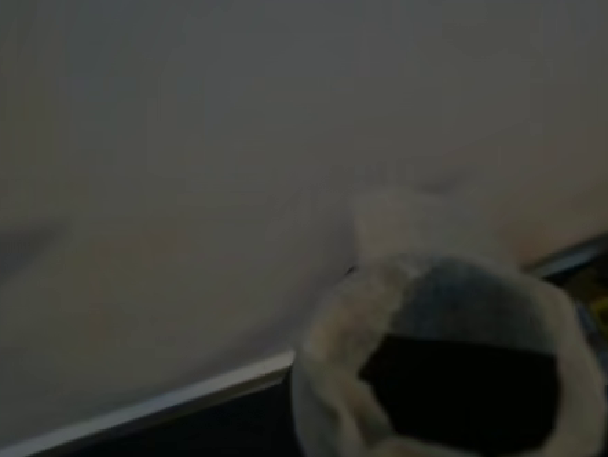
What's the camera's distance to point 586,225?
63.5 cm
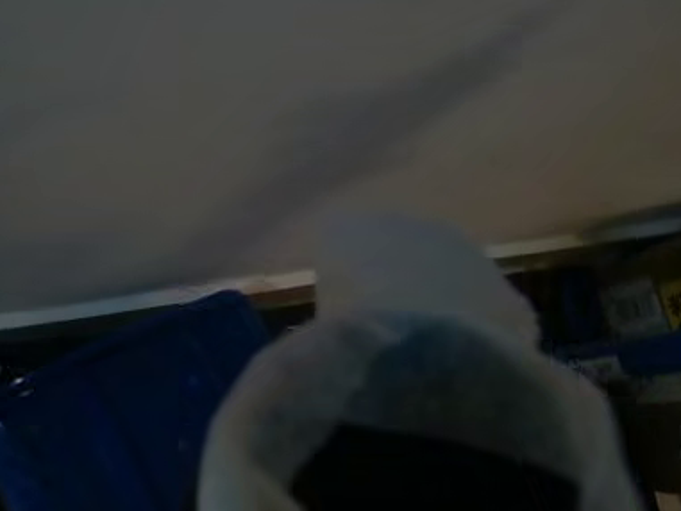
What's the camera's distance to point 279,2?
30.4 cm
